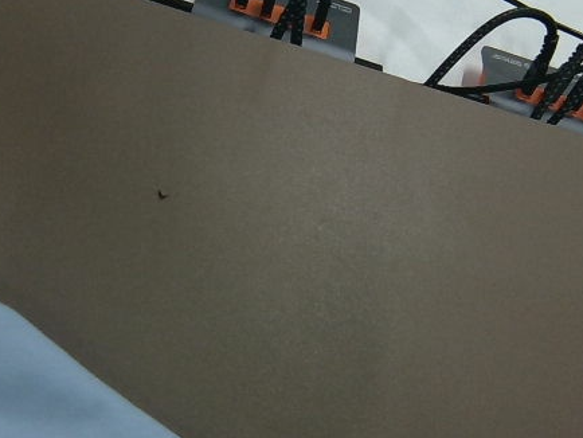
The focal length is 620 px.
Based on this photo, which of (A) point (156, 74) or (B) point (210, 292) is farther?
(A) point (156, 74)

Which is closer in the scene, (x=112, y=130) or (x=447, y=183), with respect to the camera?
(x=112, y=130)

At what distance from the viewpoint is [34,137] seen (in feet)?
0.701

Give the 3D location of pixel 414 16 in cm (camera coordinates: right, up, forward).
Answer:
(8.1, 13.3, 40.5)

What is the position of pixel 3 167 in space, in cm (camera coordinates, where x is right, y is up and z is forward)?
(-9.7, 1.7, 20.8)

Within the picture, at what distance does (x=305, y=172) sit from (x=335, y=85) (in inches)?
1.65

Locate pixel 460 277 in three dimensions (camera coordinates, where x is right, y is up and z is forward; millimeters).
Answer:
(62, -21, 231)

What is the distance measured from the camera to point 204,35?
0.244 metres

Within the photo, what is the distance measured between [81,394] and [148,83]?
0.370ft

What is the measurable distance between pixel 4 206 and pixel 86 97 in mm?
49

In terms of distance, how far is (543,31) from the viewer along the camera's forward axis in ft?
1.380

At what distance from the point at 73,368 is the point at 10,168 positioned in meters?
0.071

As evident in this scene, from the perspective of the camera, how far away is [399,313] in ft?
0.723

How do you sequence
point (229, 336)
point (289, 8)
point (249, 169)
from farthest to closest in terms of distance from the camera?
point (289, 8) → point (249, 169) → point (229, 336)

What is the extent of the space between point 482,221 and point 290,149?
0.079m

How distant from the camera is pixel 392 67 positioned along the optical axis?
0.387m

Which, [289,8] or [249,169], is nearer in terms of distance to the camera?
[249,169]

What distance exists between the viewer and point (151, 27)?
24.0 centimetres

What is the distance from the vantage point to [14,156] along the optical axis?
210 millimetres

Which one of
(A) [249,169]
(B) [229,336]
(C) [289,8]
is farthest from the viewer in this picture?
(C) [289,8]

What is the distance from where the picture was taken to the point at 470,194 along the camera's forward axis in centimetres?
24.5

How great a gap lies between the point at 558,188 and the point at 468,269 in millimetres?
58

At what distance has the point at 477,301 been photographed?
0.229 meters
